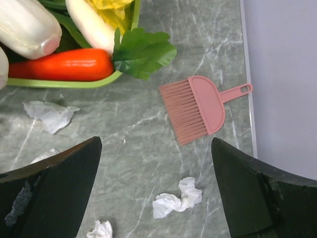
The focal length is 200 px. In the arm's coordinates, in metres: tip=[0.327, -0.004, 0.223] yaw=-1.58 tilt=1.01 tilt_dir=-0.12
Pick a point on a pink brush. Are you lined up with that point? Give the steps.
Pink brush: pixel (196, 109)
Going straight down, the gripper lands at: (139, 142)
Offset right in the image ≈ 0.106 m
Offset up in the image ≈ 0.063 m
Image right, in the arm's axes = (cos(yaw), sin(yaw)) = (cos(-1.58), sin(-1.58)) = (-0.009, -1.000)
Image up, in the arm's axes = (-sin(yaw), cos(yaw)) = (1.000, -0.009)
Move = offset right × image right + offset up × image up = 0.106 × (-0.009, -1.000) + 0.063 × (1.000, -0.009) = (0.062, -0.107) m
New position = tip + move = (0.327, -0.004) + (0.062, -0.107) = (0.389, -0.111) m
Length of the move = √(0.062² + (-0.107)²) = 0.124 m
Lined up (within 0.02 m)? 0.124 ≥ 0.02, so no
